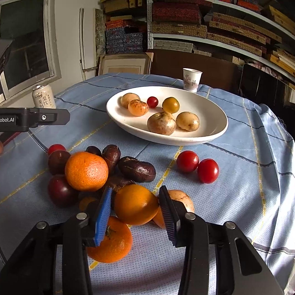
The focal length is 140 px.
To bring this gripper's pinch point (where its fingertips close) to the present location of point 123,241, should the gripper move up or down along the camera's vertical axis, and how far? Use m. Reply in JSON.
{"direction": "down", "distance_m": 0.031}

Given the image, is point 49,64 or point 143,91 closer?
point 143,91

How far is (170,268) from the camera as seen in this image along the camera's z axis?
0.093 metres

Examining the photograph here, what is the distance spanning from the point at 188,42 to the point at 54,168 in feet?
4.710

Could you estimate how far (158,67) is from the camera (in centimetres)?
121.7

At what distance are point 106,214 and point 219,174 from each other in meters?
0.172

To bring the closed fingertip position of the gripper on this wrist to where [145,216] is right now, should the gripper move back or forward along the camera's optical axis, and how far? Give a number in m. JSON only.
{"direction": "back", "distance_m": 0.025}

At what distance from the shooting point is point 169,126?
0.208 metres

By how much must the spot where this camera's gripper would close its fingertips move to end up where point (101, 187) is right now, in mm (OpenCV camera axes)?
(-37, -3, 4)

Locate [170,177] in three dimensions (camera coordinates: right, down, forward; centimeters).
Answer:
(3.1, 4.0, 18.2)

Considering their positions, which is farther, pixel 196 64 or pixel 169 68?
pixel 169 68

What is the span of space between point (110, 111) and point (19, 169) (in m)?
0.201

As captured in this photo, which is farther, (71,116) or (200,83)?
(200,83)

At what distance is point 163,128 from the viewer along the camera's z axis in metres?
0.207

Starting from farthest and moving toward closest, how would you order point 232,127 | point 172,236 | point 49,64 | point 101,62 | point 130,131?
point 101,62, point 49,64, point 232,127, point 130,131, point 172,236

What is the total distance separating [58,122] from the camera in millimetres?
134

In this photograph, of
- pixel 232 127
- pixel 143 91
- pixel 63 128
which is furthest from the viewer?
pixel 143 91

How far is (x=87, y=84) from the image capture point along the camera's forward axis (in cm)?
51.1

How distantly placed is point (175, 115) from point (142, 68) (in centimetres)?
118.0

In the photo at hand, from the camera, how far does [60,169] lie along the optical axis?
0.500ft

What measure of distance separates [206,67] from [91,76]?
1.265 metres

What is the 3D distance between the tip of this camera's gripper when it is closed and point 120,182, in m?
0.028

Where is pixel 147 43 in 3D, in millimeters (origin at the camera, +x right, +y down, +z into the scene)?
(29, -1073, 1145)

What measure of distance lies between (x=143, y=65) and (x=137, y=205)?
1.406 metres

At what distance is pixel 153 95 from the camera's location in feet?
1.205

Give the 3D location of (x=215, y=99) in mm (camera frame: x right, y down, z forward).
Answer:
(245, -172, 438)

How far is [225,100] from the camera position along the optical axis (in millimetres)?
447
